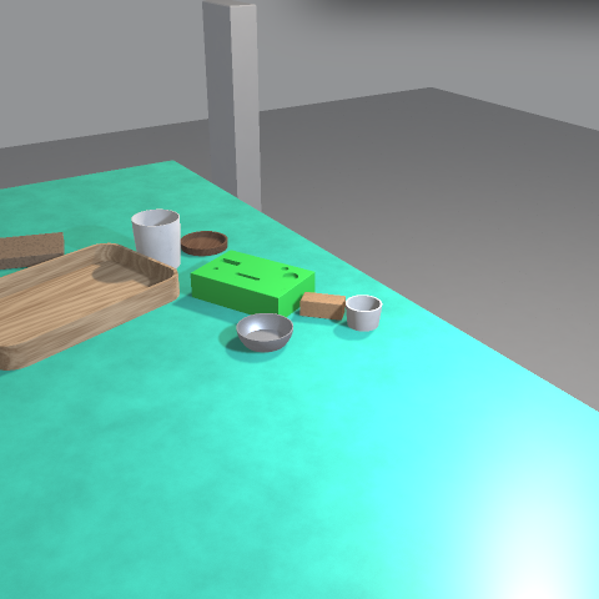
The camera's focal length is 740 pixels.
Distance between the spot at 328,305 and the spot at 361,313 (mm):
57 millimeters
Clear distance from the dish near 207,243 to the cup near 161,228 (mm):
24 millimeters
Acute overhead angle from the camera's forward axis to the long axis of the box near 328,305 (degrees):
77 degrees
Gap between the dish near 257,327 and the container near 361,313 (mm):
81 millimeters
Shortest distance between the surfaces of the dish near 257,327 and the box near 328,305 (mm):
47 millimeters
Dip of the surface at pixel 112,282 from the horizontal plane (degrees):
0 degrees
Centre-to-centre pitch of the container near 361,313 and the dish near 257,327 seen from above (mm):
144 millimeters
